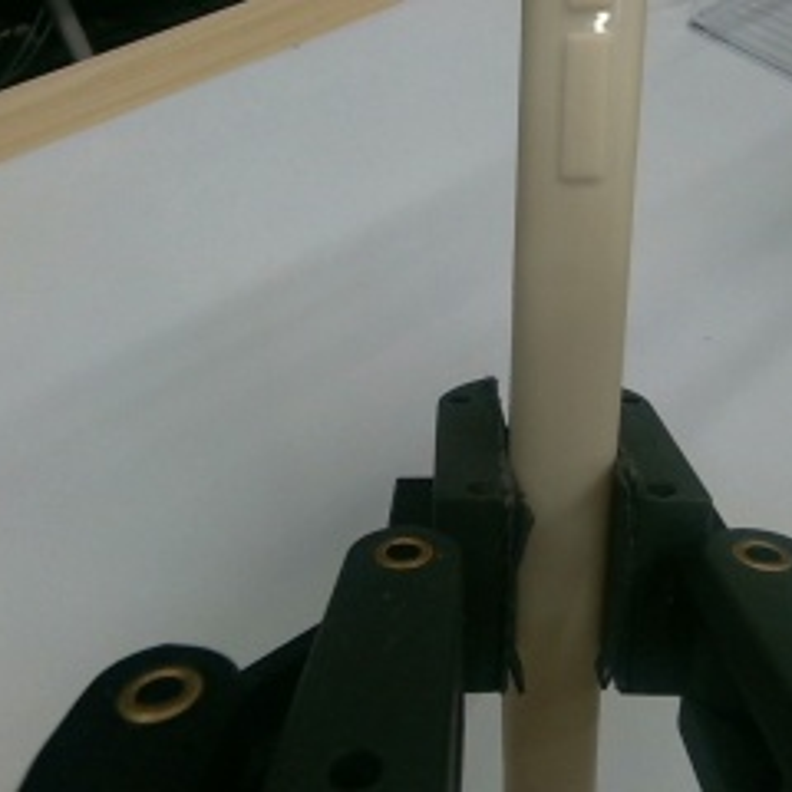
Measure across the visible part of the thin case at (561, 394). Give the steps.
Actual size ≈ 1.2 cm
Edges: (514, 393), (620, 397)
Apparent size = √((620 - 514)² + (397 - 393)²) = 106 px
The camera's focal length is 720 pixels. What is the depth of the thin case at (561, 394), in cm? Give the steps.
Depth = focal length · actual size / apparent size = 720 · 1.2 / 106 = 8.2 cm
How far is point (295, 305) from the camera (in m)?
0.250
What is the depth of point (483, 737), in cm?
16.9
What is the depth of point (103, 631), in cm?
18.5
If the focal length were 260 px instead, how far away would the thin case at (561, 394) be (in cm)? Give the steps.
Depth = focal length · actual size / apparent size = 260 · 1.2 / 106 = 2.9 cm
